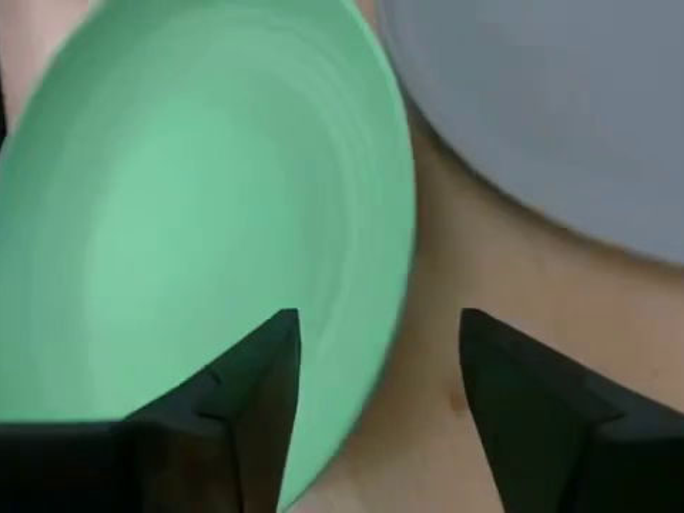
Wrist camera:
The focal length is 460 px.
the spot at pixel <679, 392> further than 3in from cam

Yes.

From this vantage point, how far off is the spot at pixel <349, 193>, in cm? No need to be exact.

About 18cm.

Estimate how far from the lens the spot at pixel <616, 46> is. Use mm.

About 144mm.

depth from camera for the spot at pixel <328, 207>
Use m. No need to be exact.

About 0.18m.

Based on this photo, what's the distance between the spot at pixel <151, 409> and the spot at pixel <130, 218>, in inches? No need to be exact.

About 8in.

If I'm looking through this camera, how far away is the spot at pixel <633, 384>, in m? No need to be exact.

About 0.13m.

